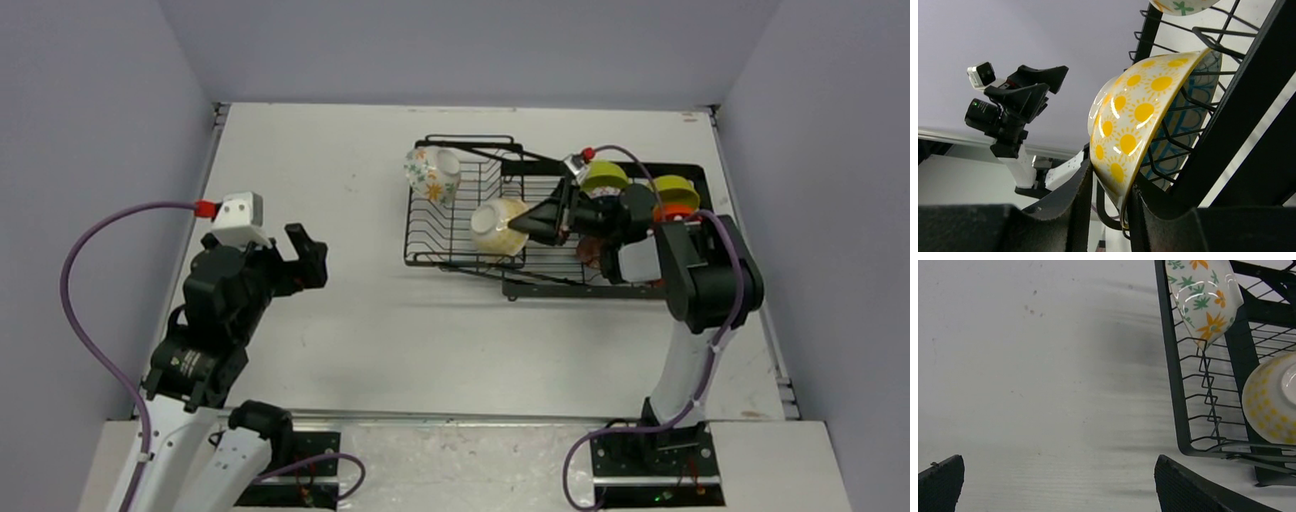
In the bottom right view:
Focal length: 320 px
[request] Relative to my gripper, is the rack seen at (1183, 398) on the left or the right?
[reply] It's right for the rack seen at (1183, 398).
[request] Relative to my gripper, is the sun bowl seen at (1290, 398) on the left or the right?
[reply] It's right for the sun bowl seen at (1290, 398).
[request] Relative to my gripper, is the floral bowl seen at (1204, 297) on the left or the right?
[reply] It's right for the floral bowl seen at (1204, 297).
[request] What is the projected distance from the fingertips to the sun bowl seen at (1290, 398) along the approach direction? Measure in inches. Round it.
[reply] 6in from the fingertips.
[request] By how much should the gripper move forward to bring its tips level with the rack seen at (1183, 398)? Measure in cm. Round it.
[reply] Approximately 15cm.
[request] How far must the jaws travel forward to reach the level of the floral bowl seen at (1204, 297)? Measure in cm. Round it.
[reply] 24cm more.
